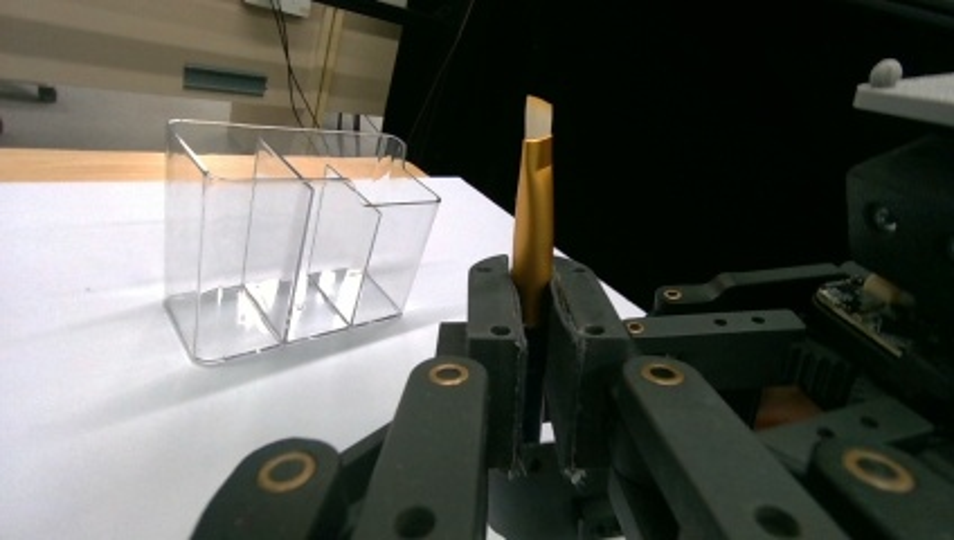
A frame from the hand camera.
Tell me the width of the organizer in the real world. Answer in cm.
Approximately 13.2 cm.
